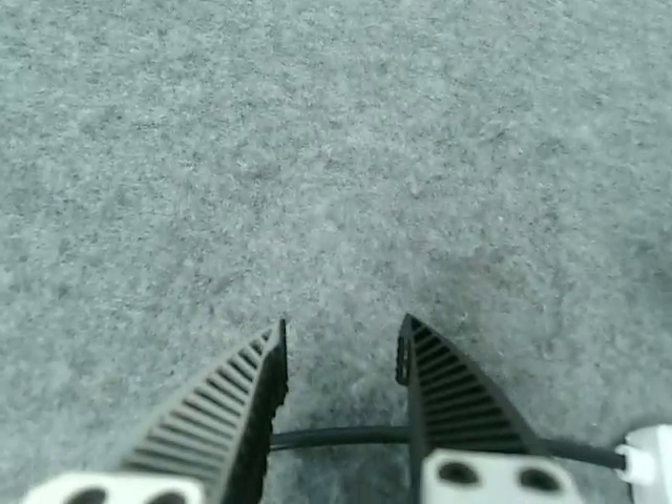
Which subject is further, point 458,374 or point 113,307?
point 113,307

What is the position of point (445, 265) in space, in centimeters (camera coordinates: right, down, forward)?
(4.7, 0.5, 20.1)

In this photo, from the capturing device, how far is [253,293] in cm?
18.3

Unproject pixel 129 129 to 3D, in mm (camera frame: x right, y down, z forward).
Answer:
(-89, -54, 208)

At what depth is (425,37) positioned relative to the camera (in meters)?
0.265

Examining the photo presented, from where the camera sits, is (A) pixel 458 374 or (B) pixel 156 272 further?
(B) pixel 156 272

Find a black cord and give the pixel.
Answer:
[336,435]

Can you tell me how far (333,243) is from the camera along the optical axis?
198 millimetres

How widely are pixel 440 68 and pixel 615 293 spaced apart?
0.466ft

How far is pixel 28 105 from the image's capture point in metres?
0.207

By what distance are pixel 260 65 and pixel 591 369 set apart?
20.3 cm

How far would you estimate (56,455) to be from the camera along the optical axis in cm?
15.0

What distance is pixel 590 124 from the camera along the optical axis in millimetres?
252

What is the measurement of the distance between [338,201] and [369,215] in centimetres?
1.5

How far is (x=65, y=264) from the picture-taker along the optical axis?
17.8 centimetres

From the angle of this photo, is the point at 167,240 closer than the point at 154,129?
Yes

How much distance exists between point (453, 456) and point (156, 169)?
0.559 ft

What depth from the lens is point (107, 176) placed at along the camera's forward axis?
197 mm
